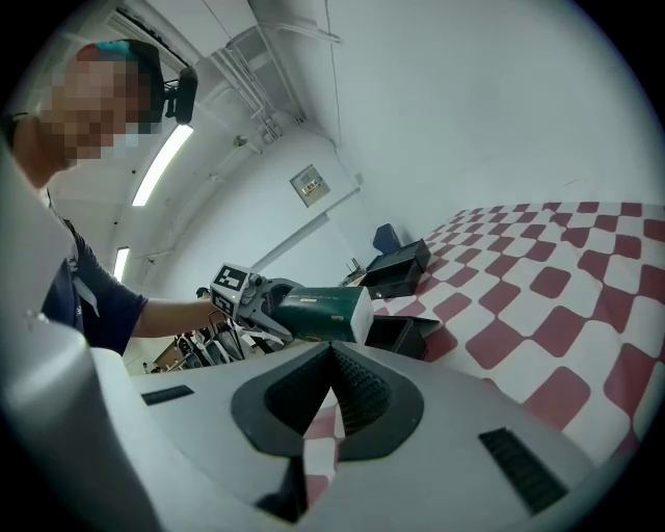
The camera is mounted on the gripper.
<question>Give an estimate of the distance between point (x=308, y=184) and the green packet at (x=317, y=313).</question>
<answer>around 2.48 metres</answer>
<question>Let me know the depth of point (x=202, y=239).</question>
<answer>around 2.56 metres</answer>
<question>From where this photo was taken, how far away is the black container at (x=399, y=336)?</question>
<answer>around 0.22 metres</answer>
